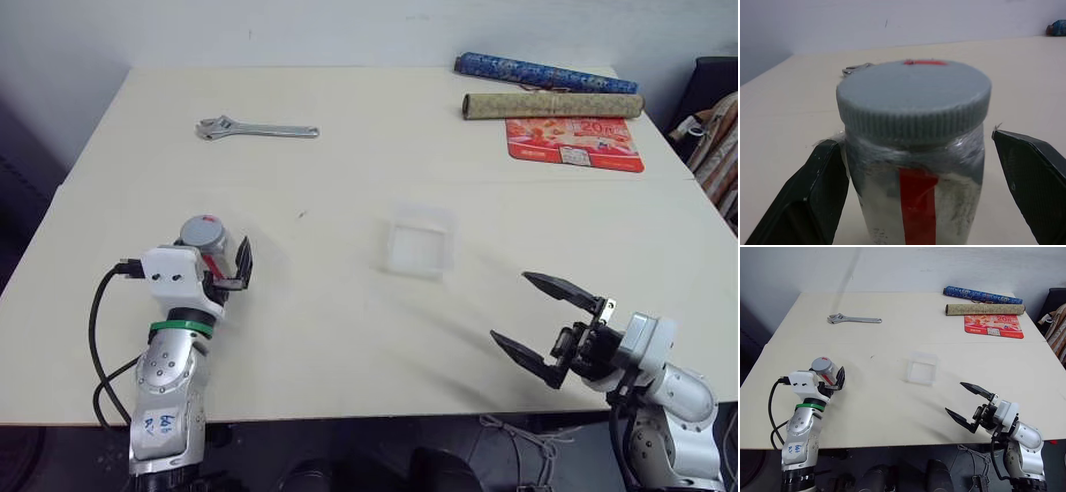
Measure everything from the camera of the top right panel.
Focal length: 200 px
- the lid at (914, 94) distance from viewpoint: 56mm
- the spot at (961, 161) vs the spot at (1001, 156) nearer: the spot at (961, 161)
- depth reading for the spot at (900, 194): 63mm
- viewer distance to the spot at (956, 200): 70mm
- estimated 3D distance, the spot at (1027, 137) to the lid at (914, 94): 52mm
- depth reading for the spot at (931, 226): 72mm
- camera range to the spot at (1019, 186): 77mm
